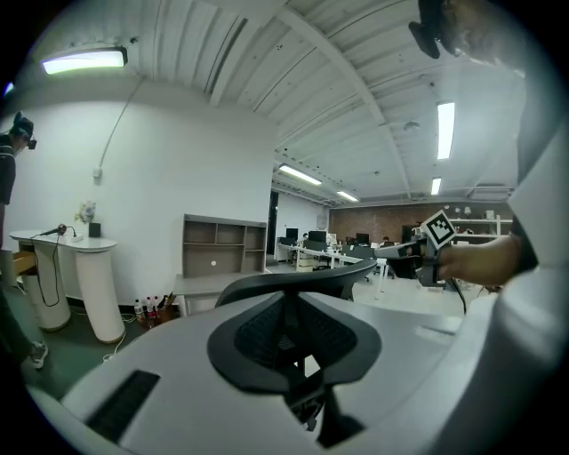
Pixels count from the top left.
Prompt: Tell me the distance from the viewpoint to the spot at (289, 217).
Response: 517.0 cm.

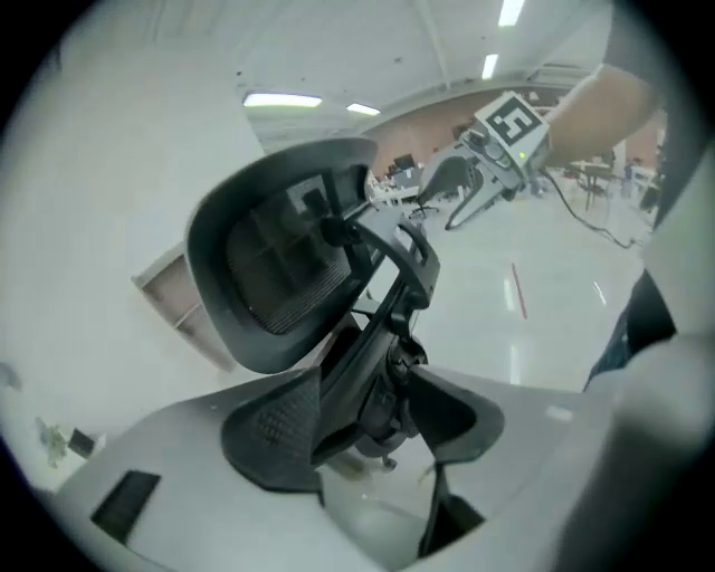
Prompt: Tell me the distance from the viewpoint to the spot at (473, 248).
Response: 194.1 cm.

